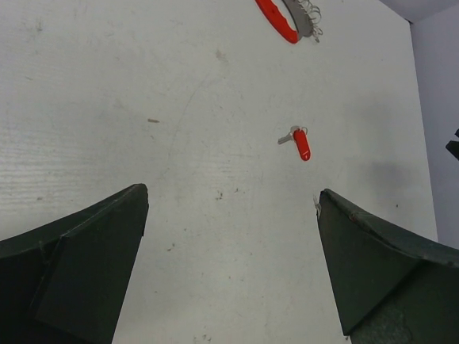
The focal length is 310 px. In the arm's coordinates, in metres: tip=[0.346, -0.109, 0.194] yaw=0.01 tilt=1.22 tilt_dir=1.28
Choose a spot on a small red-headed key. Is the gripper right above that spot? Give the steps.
Small red-headed key: at (296, 134)
Going straight down, the gripper lands at: (114, 209)
Gap right in the picture ~ 0.244 m
Gap up in the picture ~ 0.119 m
Picture right, in the arm's axes = (cos(yaw), sin(yaw)) = (cos(0.01), sin(0.01)) = (1.000, 0.010)
Picture up, in the arm's axes = (-sin(yaw), cos(yaw)) = (-0.010, 1.000)
Move = gap right * picture right + gap up * picture up = 0.244 * (1.000, 0.010) + 0.119 * (-0.010, 1.000) = (0.243, 0.121) m
New position = tip + move = (0.346, -0.109) + (0.243, 0.121) = (0.589, 0.012) m
Length of the move = sqrt(0.243**2 + 0.121**2) = 0.271 m
Lined up (within 0.02 m)? 0.271 >= 0.02, so no
